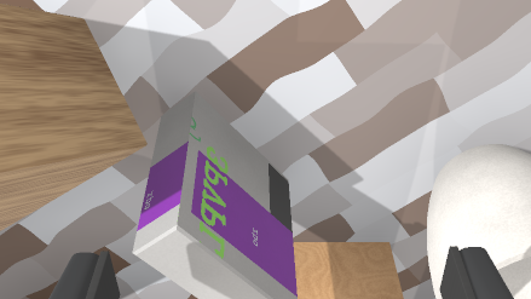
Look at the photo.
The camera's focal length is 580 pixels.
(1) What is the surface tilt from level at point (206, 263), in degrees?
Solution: 0
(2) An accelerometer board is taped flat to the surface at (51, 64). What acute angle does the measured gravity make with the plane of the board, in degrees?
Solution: 0
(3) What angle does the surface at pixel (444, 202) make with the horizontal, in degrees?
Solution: 78
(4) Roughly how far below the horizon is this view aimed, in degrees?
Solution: 52
